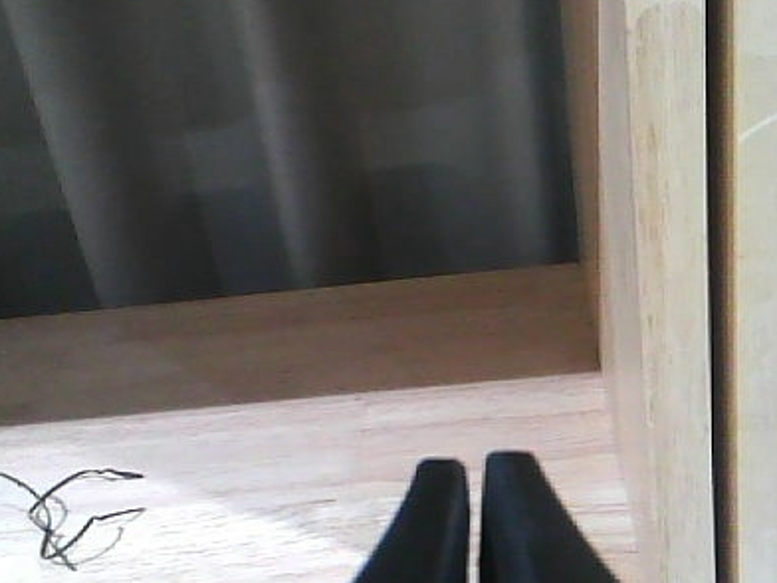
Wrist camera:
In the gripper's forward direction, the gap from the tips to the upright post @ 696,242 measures 13 centimeters.
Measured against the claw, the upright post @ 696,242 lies right.
